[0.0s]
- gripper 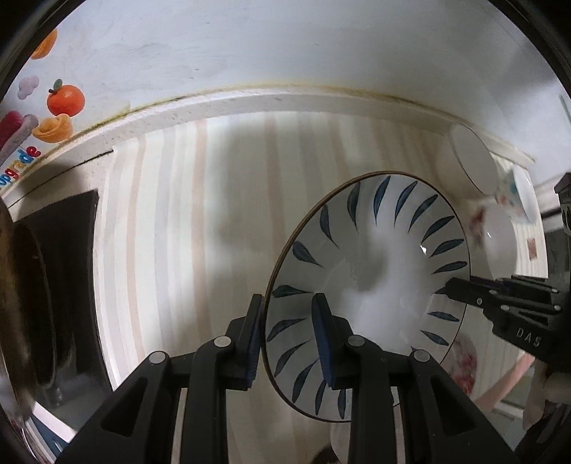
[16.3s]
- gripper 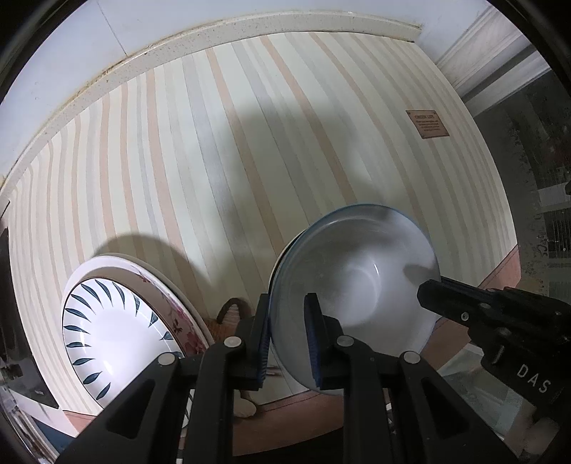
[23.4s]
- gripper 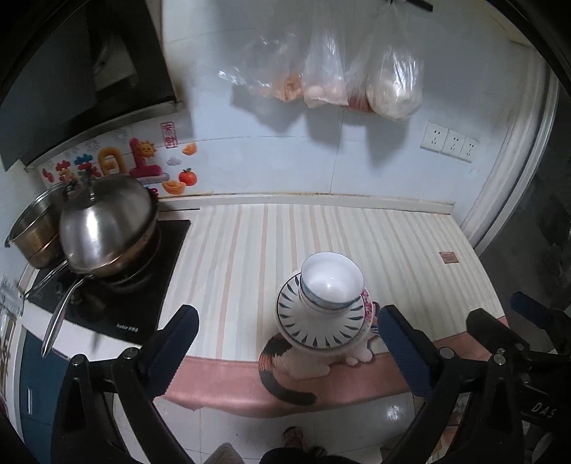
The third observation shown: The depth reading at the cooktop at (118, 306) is 42.9 cm.
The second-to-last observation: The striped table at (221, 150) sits 22.3 cm from the camera.
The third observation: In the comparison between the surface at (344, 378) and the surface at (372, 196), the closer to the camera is the surface at (344, 378).
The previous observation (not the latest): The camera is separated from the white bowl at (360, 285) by 14.0 cm.
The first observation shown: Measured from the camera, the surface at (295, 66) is 19.8 cm away.
